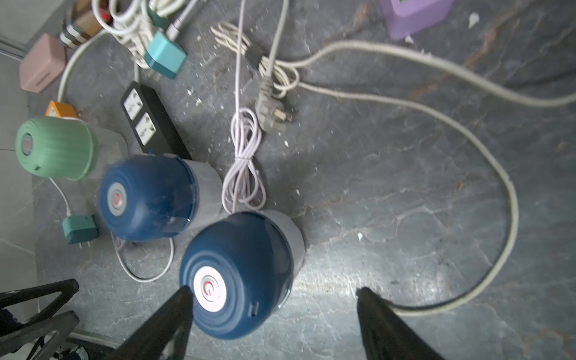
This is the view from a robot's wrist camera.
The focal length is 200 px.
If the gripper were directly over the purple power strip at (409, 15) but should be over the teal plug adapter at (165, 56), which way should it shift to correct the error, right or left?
left
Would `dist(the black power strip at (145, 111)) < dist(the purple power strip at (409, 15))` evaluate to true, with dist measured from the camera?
no
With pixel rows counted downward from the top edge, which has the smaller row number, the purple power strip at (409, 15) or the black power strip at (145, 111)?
the purple power strip
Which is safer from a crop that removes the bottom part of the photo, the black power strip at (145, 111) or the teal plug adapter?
the teal plug adapter
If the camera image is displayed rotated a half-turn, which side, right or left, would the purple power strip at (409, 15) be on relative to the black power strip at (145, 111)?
left
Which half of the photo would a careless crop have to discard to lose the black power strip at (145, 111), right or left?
left
